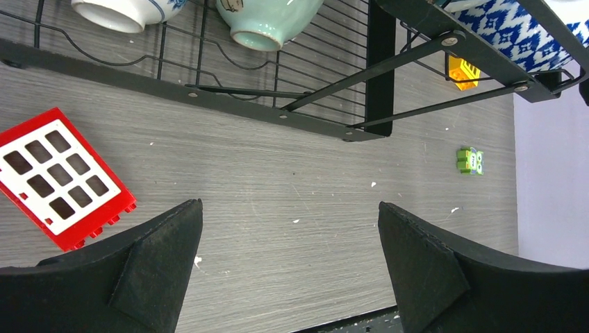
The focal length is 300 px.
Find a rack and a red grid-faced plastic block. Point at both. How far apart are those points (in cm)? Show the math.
Rack: at (336, 103), depth: about 43.0 cm
Red grid-faced plastic block: at (60, 183), depth: about 23.0 cm
Gap in the image plane: about 26.4 cm
Depth gap = 43.0 - 23.0 = 20.0 cm
Distance = sqrt(gap in the image plane^2 + depth gap^2) = sqrt(26.4^2 + 20.0^2) = 33.1 cm
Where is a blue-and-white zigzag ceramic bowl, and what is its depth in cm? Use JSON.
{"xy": [499, 20], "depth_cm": 21.1}
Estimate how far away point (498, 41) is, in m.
0.219
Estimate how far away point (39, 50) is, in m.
0.202
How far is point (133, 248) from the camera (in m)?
0.084
